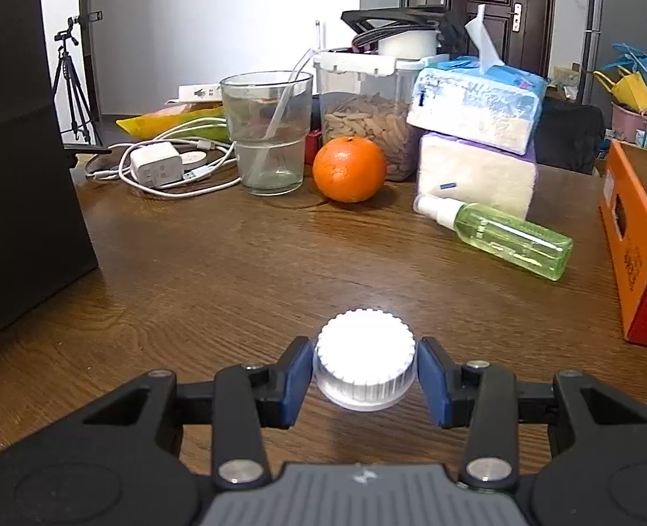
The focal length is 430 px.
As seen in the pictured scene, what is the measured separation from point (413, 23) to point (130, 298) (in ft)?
1.104

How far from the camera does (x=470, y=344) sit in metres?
0.224

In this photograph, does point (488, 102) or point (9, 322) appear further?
point (488, 102)

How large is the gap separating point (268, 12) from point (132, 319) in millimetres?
2815

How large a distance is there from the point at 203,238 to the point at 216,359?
0.441 feet

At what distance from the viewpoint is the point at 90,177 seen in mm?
450

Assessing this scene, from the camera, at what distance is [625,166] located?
0.266m

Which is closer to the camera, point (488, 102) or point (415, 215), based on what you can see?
point (488, 102)

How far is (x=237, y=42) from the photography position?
2697 millimetres

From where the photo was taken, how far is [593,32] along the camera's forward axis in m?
2.026

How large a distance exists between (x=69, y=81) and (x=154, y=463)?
2.432m

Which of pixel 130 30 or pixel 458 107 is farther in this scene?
pixel 130 30

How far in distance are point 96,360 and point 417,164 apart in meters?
0.333

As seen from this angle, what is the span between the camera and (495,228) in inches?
11.13

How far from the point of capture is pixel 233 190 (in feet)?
1.334

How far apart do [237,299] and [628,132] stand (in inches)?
100.95

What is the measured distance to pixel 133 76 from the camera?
3.326 meters

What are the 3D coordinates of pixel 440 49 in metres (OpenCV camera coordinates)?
(0.113, -0.213, 0.373)

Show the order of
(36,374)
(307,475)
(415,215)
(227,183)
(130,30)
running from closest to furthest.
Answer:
(307,475), (36,374), (415,215), (227,183), (130,30)

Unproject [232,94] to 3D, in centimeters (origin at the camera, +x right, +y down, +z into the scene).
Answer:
(-8.0, -14.2, 33.7)

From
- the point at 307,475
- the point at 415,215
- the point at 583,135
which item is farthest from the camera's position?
the point at 583,135

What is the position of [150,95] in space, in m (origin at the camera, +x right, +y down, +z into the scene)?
(-1.555, -1.445, 3.328)

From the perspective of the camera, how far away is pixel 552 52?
347.4 cm
